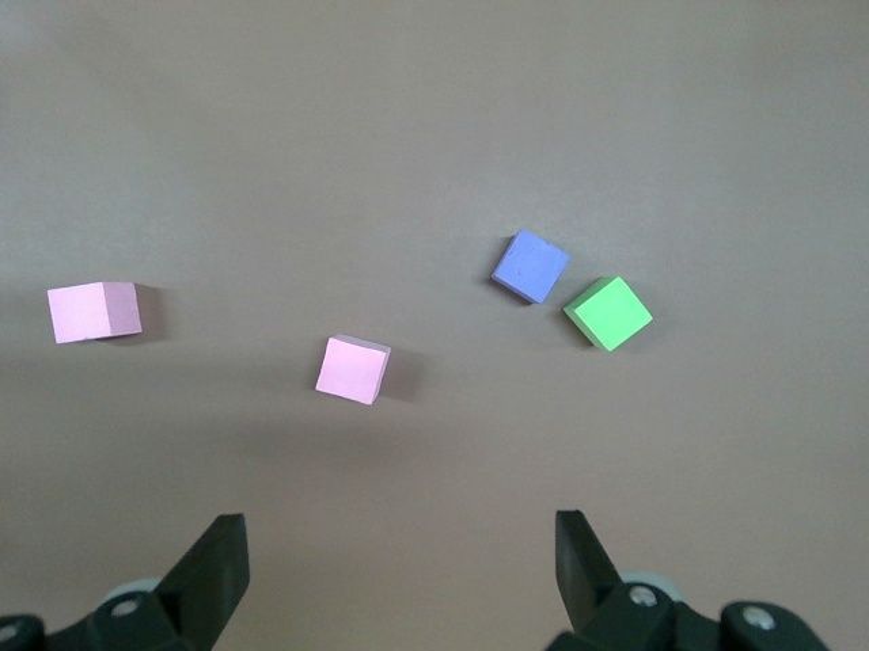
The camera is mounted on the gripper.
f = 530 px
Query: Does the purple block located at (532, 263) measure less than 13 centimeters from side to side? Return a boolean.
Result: true
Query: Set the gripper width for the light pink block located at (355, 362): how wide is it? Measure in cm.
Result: 6.4 centimeters
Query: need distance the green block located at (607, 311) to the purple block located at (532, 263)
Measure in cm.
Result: 9.3 centimeters
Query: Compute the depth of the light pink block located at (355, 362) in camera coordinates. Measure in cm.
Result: 56.0 centimeters
